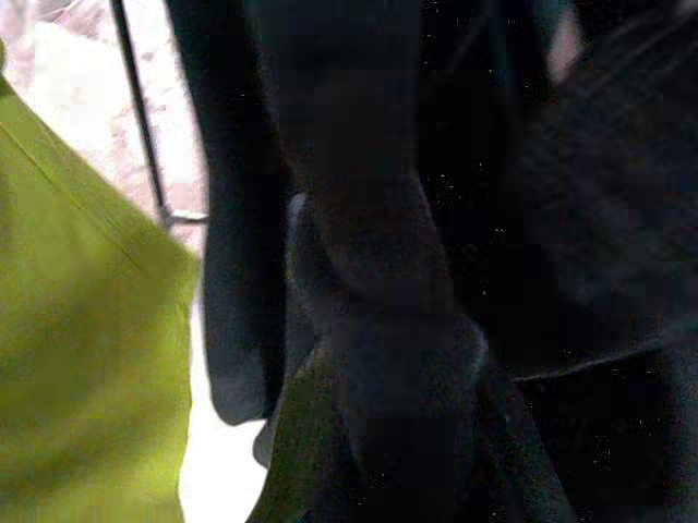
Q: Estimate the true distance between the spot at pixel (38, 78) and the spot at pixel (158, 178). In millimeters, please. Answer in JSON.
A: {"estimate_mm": 402}
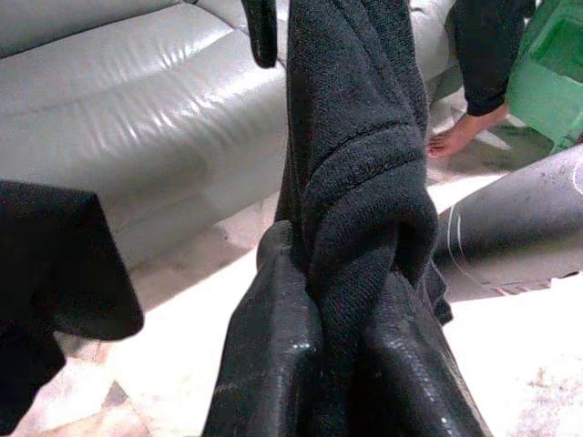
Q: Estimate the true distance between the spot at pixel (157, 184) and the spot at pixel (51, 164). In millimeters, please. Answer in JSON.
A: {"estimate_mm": 163}
